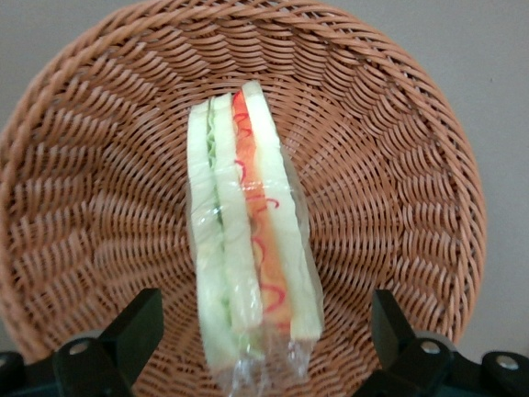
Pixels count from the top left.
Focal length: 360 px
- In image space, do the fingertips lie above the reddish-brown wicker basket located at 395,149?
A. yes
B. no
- B.
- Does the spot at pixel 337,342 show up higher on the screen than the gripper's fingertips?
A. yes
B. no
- B.
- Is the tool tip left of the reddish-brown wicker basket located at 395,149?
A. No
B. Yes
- B.
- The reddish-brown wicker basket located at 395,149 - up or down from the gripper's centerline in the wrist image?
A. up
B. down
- A.
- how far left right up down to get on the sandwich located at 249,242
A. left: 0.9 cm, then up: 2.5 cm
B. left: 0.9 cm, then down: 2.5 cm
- A.
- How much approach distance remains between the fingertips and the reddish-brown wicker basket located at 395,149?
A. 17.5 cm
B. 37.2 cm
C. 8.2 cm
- C.
